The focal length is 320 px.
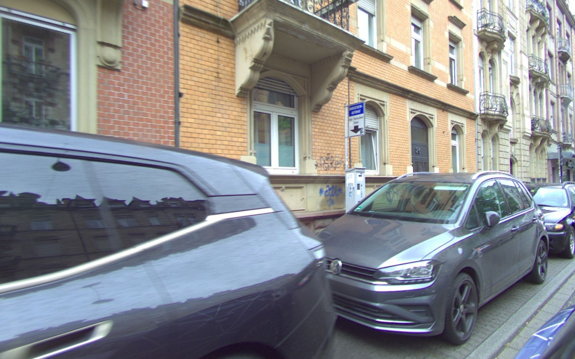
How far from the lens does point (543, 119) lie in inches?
846

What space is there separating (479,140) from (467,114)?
4.73 ft

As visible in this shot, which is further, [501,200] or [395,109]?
[395,109]

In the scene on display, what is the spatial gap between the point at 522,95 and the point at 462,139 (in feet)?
28.0

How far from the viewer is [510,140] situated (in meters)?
16.4

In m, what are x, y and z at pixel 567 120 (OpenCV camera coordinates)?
(23.05, -4.70, 26.19)

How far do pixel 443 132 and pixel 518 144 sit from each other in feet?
31.1

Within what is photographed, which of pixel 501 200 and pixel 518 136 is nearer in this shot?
pixel 501 200

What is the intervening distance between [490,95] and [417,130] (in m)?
5.92

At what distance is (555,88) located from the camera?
23.6 metres

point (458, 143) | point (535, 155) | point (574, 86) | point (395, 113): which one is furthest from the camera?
point (574, 86)

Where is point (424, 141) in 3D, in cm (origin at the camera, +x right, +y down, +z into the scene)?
(483, -127, 1118)

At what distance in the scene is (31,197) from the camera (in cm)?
102

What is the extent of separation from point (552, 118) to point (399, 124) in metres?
19.9

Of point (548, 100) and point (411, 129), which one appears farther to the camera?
point (548, 100)

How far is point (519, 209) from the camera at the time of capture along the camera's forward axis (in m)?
4.10

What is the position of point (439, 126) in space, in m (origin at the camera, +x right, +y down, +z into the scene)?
(5.47, -1.82, 11.42)

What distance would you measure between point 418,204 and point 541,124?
21.5 metres

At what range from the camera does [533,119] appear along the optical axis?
61.5 feet

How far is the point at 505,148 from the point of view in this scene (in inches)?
625

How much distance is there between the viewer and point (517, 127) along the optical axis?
17915 mm

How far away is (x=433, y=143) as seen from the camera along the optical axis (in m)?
11.2

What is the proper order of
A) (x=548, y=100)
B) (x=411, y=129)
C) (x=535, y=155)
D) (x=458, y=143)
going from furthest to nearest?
1. (x=548, y=100)
2. (x=535, y=155)
3. (x=458, y=143)
4. (x=411, y=129)
